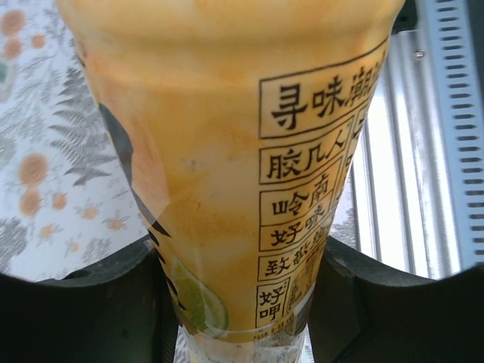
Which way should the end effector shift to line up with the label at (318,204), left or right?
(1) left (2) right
2
